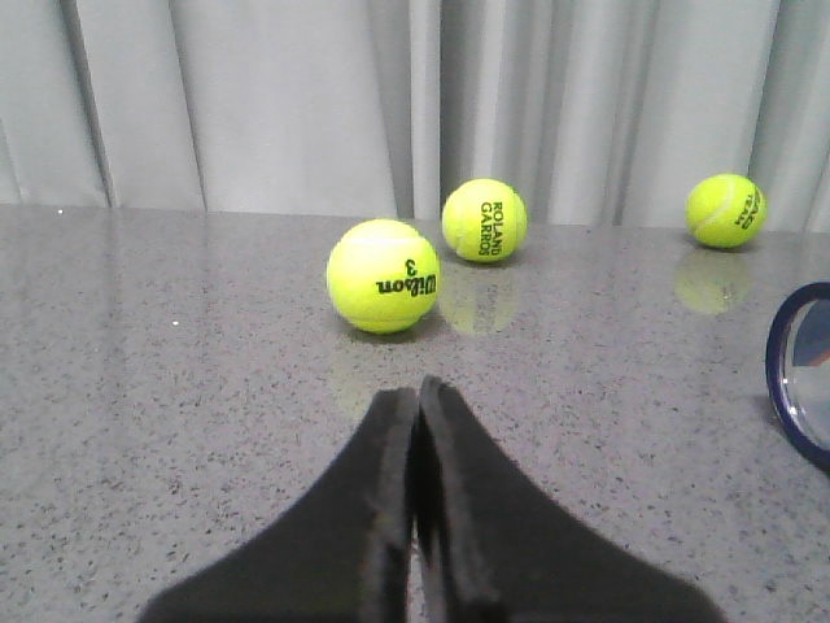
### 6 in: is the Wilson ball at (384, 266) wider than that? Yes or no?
no

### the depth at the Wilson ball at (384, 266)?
approximately 14 in

